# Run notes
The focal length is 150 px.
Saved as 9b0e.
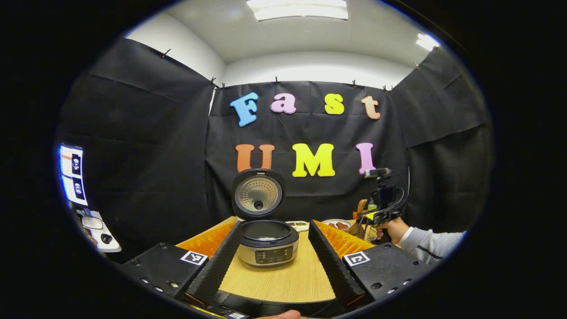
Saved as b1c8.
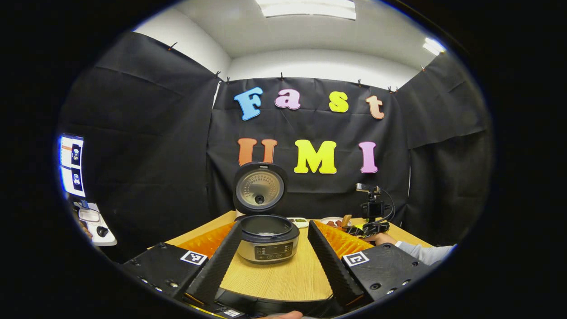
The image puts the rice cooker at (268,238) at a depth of 381mm.
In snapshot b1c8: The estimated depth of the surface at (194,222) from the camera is 897mm.
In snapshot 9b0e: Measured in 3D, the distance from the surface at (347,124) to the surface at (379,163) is 493mm.
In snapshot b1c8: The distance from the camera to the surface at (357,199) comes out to 1078mm.
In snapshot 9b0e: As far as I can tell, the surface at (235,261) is 391mm from the camera.
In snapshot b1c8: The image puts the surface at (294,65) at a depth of 1618mm.
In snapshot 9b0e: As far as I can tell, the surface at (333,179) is 1138mm from the camera.
